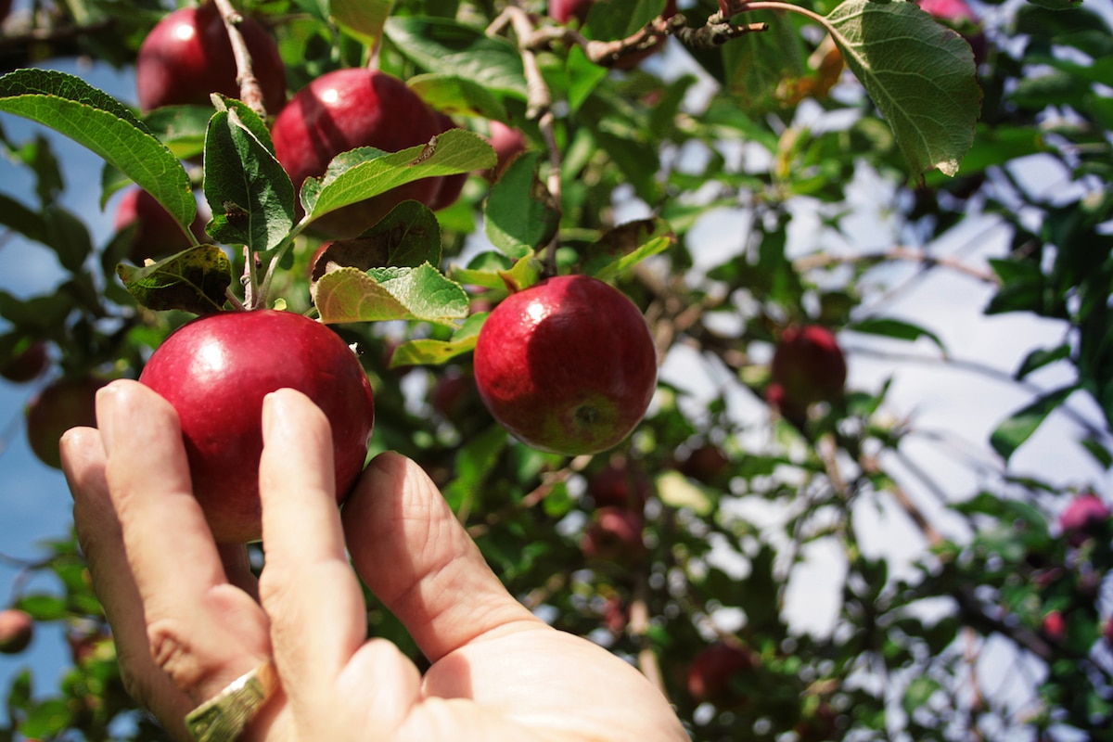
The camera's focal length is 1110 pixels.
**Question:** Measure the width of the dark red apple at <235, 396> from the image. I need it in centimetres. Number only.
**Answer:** 7.2

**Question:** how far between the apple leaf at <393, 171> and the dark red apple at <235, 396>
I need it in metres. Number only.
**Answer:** 0.090

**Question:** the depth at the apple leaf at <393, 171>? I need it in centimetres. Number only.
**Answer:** 36.3

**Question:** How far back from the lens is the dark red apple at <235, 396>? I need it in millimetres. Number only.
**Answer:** 334

